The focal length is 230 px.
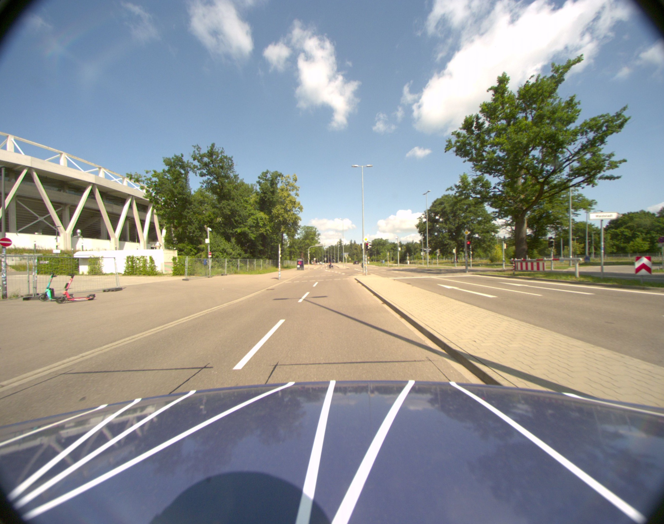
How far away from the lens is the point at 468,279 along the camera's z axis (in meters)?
16.7

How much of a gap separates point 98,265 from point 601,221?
145 feet

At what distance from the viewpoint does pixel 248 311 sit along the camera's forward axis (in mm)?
8631

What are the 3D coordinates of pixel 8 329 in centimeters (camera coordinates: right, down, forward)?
(-890, 177, 639)

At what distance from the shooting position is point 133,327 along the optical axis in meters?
6.53

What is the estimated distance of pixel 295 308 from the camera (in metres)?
8.64

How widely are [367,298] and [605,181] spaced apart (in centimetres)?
2327

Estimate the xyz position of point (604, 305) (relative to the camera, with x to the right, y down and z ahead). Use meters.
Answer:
(8.46, 1.27, 7.26)

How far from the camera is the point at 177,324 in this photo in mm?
6820

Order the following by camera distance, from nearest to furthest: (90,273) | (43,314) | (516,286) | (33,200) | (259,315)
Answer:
(259,315) < (43,314) < (516,286) < (90,273) < (33,200)

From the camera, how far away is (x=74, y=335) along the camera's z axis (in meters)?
5.83

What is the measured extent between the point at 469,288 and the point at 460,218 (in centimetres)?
5775

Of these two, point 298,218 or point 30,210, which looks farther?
point 30,210

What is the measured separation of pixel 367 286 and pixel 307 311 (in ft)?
21.5

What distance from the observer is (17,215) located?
4995 centimetres

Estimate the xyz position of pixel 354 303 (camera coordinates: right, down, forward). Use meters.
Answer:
(0.83, 1.56, 9.29)

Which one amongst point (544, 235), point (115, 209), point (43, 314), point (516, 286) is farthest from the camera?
point (115, 209)

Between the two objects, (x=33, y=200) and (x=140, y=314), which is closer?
(x=140, y=314)

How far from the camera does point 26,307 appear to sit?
9461 millimetres

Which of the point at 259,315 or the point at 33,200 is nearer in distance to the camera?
the point at 259,315

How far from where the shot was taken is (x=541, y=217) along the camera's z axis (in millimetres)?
34983

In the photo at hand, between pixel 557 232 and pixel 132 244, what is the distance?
98168 mm

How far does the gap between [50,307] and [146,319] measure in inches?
233
